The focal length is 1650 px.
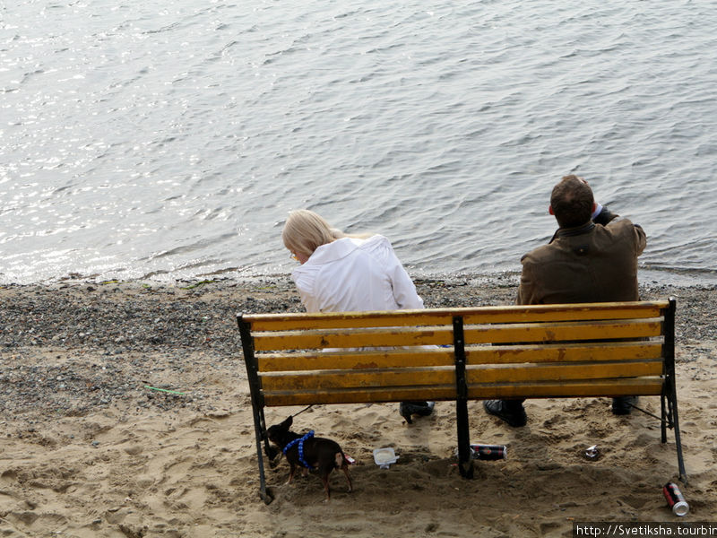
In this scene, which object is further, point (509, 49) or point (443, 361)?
point (509, 49)

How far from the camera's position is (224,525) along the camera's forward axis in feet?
27.3

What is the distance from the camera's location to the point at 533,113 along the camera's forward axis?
2988 cm

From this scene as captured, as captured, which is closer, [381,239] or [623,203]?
[381,239]

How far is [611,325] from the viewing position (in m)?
8.25

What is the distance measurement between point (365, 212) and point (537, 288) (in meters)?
14.8

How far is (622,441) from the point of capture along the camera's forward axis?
9.46 meters

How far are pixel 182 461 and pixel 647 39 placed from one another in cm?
2804

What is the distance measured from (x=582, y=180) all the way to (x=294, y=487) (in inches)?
91.2

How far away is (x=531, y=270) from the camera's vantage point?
927 cm

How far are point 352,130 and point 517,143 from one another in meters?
3.70

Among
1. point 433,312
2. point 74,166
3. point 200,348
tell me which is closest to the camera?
point 433,312

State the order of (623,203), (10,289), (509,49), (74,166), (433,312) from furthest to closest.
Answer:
1. (509,49)
2. (74,166)
3. (623,203)
4. (10,289)
5. (433,312)

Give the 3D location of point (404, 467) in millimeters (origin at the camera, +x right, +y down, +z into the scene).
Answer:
(259, 1112, 9237)

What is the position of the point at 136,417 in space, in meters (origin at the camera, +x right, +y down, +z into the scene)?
(-1.49, 1.00, 11.05)

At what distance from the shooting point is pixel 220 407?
11329 millimetres

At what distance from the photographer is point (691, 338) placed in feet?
44.6

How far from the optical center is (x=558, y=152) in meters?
26.8

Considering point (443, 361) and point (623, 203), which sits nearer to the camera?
point (443, 361)

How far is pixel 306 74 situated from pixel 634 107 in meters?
9.26

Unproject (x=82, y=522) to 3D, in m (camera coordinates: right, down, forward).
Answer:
(-1.41, 1.29, 8.42)

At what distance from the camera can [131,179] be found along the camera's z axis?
92.1 feet

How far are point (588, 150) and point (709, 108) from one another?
11.4ft
